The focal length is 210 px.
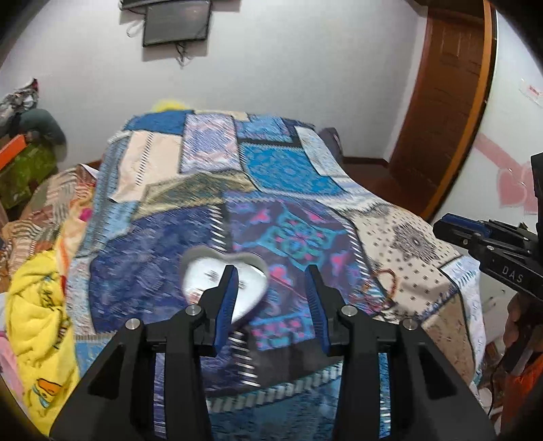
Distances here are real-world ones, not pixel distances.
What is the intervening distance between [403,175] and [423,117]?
63.9 cm

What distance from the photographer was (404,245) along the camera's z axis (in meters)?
0.295

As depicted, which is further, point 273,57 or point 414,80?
point 414,80

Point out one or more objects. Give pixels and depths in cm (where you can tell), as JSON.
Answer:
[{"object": "blue patchwork bedspread", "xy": [288, 169], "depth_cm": 58.4}, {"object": "wall-mounted black screen", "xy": [176, 22]}]

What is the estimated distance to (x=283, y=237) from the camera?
0.926 ft

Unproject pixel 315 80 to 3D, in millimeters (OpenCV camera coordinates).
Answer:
(312, -1013, 1258)

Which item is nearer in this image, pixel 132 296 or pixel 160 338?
pixel 160 338

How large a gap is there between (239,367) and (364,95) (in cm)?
194.2

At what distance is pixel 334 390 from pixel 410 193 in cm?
209.2

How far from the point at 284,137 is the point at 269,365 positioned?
0.666m

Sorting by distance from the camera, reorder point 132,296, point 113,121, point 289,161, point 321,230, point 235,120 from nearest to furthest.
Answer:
point 132,296
point 321,230
point 289,161
point 235,120
point 113,121

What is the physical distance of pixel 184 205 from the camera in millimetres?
297

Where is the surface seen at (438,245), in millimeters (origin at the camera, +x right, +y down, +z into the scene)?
(318, 50, 302)

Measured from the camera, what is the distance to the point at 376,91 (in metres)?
1.430

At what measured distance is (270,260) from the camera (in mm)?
259

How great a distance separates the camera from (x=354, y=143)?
1.785m

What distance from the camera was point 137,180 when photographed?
417mm

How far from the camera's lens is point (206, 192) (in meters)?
0.339
